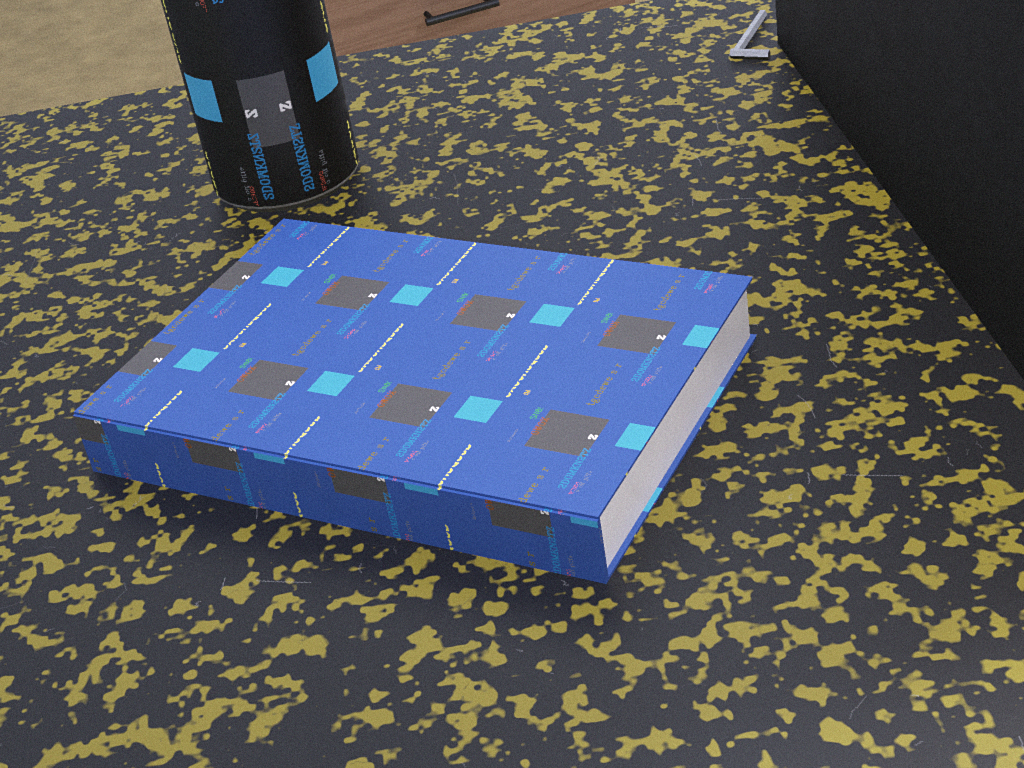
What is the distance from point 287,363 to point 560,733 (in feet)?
0.60

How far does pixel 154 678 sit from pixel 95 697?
1.8 cm

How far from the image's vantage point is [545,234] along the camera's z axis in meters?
0.66

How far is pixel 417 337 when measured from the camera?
0.56m

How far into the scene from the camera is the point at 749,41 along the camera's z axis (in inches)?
30.66

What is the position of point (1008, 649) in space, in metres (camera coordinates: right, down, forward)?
(0.134, 0.071, 0.437)

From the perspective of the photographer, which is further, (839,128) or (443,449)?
(839,128)

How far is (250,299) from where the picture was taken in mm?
598

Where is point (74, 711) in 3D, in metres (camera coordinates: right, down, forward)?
(-0.126, 0.095, 0.470)

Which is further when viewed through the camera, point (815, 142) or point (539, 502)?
point (815, 142)

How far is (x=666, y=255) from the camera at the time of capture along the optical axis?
62.9 cm

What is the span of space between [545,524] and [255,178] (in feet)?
0.91

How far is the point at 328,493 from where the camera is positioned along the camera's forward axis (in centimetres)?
51.5

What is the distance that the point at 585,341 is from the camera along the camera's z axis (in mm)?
543

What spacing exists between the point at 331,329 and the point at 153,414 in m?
0.07

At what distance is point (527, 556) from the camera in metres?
0.49

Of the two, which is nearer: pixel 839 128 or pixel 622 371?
pixel 622 371

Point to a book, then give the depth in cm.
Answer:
(431,391), 53.2 cm
